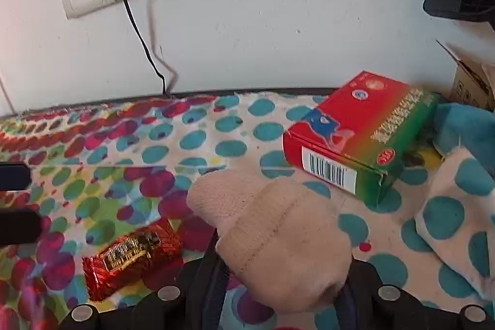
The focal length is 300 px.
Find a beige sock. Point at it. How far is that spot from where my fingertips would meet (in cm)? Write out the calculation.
Where the fingertips would meet: at (280, 241), depth ≈ 12.9 cm
Beige sock: at (282, 243), depth ≈ 9.3 cm
Ahead = object depth - fingertip depth = 9.3 - 12.9 = -3.6 cm
Right of the fingertips ≈ 0.0 cm
Down from the fingertips ≈ -1.0 cm
Distance = √(ahead² + right² + down²) = √((-3.6)² + 0.0² + (-1.0)²) = 3.7 cm
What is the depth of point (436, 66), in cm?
27.0
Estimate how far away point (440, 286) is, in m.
0.131
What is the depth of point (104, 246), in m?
0.169
